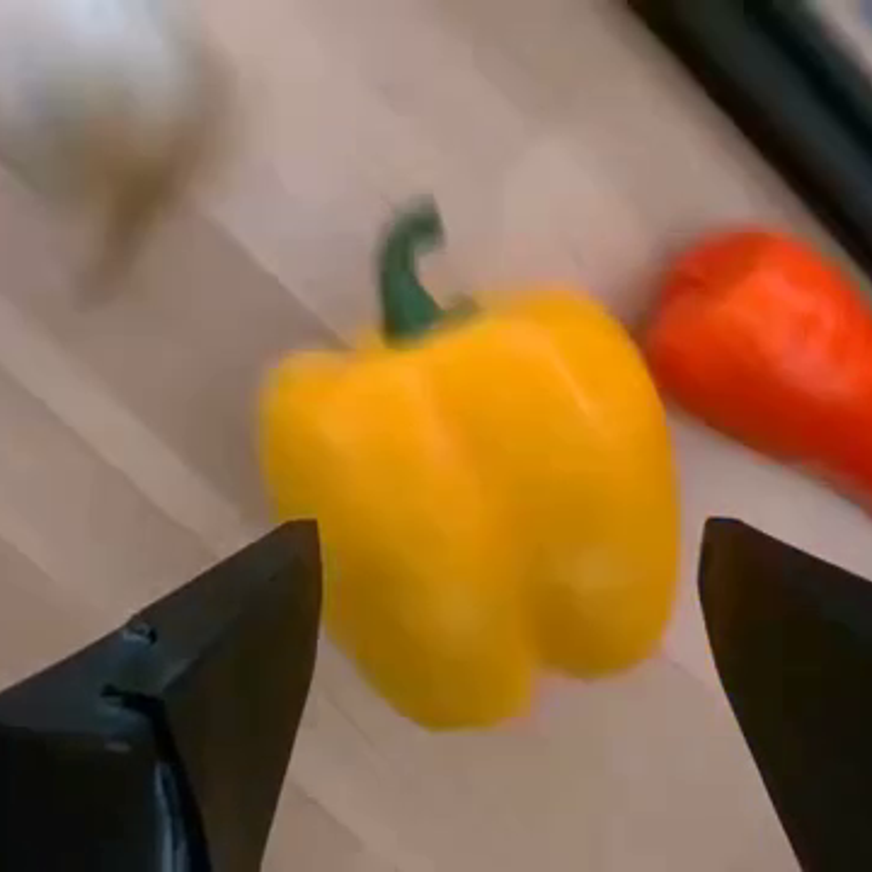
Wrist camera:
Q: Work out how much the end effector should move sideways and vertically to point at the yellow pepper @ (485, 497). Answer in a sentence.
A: 2 millimetres left and 3 millimetres up should do it.
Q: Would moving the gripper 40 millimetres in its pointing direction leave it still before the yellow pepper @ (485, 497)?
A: No.
